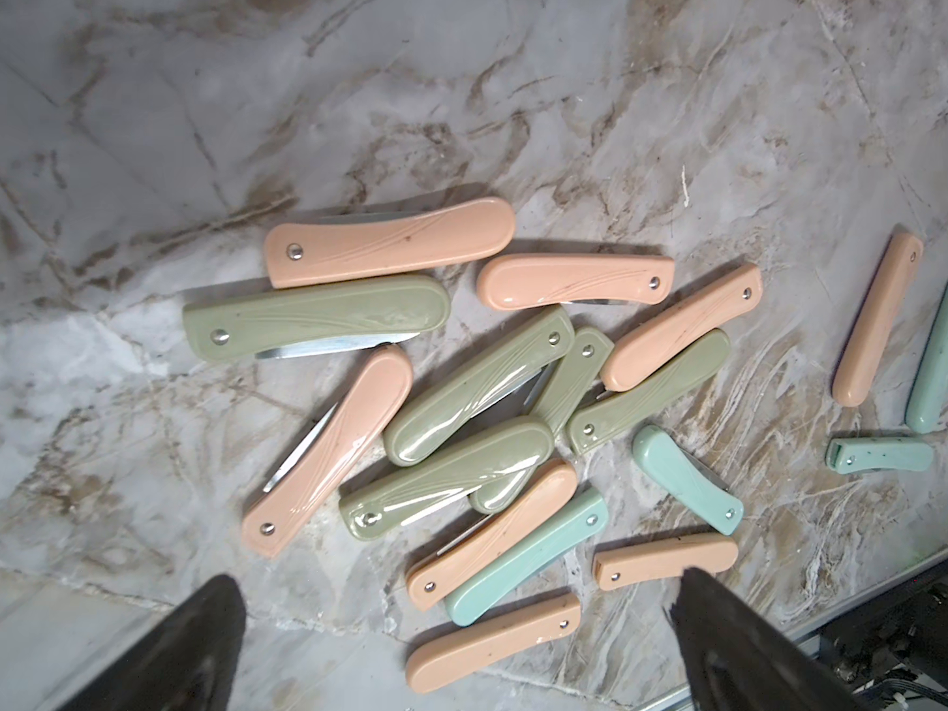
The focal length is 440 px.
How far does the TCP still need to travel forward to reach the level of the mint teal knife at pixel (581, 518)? Around 102mm.
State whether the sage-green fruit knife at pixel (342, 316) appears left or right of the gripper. Left.
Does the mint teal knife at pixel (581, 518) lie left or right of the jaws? Right.
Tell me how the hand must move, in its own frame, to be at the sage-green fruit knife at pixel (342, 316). Left: 45mm, up: 20mm, forward: 94mm.
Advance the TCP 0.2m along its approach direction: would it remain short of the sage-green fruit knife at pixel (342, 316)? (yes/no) No.
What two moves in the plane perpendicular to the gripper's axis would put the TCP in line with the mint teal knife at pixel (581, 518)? Right: 63mm, down: 89mm.
